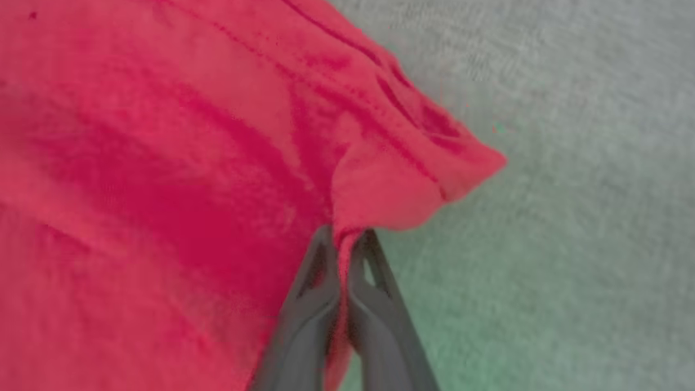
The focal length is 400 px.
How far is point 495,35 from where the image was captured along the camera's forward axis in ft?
0.449

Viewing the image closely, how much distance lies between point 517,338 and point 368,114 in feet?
0.288

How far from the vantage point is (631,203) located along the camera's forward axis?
13.9 centimetres

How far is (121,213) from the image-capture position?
0.409ft

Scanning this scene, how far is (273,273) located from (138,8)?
0.099 m

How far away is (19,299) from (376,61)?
5.15 inches

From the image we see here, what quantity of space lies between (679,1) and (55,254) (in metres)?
0.231

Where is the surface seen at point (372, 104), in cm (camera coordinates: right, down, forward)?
(0.7, -2.7, 11.7)

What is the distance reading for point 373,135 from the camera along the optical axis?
12.0 centimetres

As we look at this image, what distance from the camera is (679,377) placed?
0.460 ft

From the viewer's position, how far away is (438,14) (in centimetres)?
13.6

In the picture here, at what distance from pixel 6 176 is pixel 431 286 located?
5.48 inches

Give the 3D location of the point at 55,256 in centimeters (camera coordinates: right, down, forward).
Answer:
(-9.1, 1.9, 12.2)

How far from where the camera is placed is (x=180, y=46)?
0.418 ft

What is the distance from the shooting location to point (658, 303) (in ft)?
0.458

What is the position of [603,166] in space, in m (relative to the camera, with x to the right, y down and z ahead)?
(0.087, -0.010, 0.138)

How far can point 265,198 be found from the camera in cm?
12.6

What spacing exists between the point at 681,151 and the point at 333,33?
0.127m
